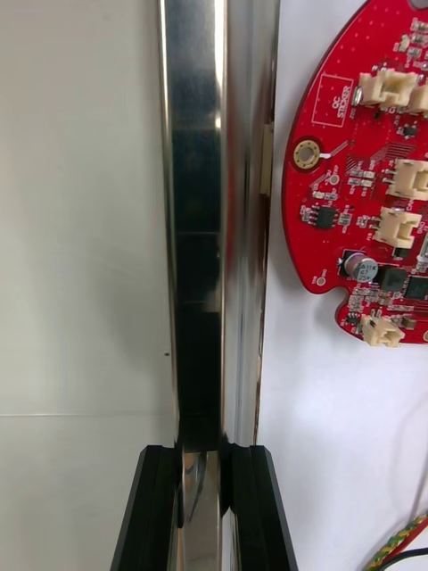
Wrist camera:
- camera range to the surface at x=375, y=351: 6.3 in
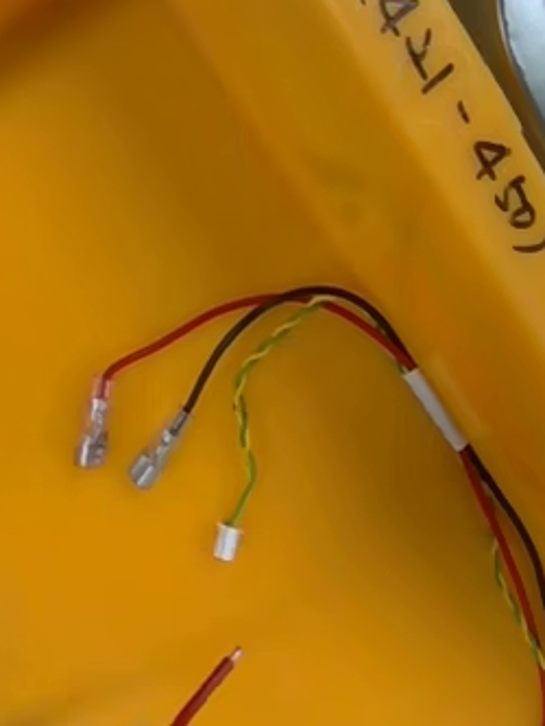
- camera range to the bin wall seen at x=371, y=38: 5.4 in
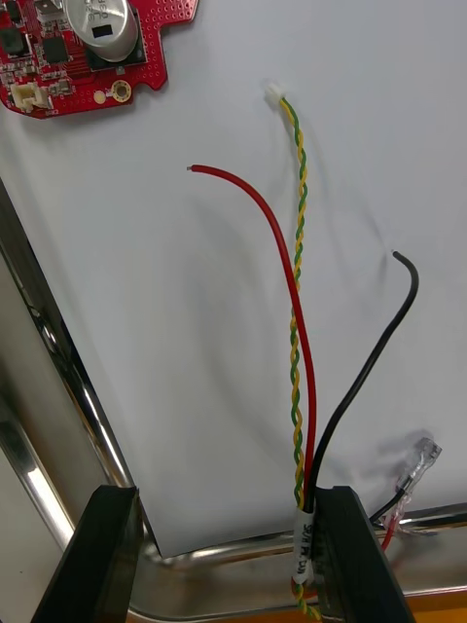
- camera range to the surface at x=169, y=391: 6.2 in
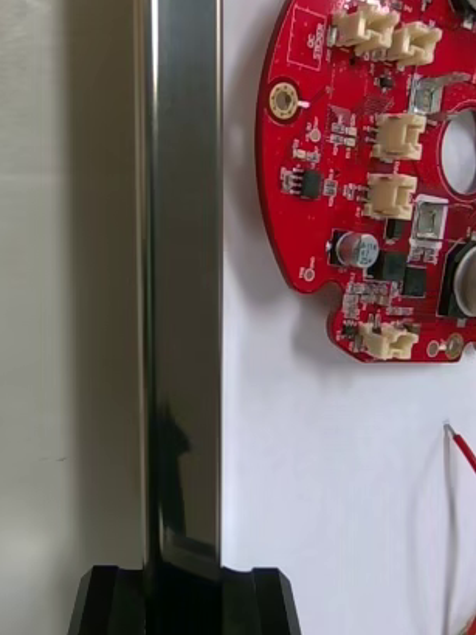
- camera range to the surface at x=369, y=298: 5.8 in
